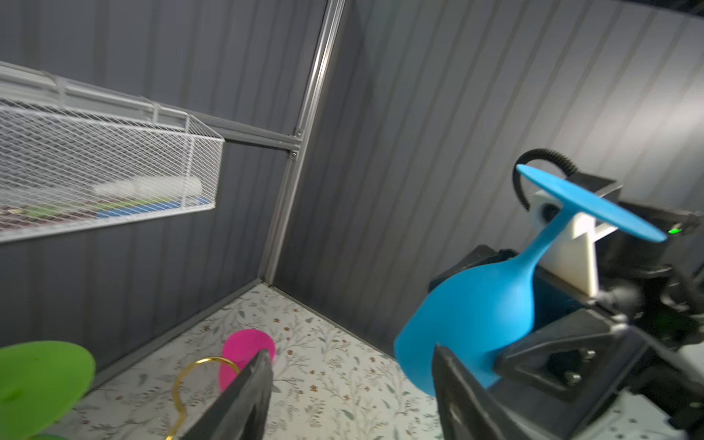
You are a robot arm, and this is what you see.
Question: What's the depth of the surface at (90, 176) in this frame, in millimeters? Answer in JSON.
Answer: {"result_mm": 287}

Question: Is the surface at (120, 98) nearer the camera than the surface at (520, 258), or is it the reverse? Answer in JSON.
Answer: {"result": "surface at (520, 258)"}

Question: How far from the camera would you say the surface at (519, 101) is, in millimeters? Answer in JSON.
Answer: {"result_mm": 579}

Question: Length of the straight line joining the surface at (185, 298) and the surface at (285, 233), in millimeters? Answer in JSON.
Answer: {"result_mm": 339}

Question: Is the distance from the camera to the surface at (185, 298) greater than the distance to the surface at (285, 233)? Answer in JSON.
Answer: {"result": false}

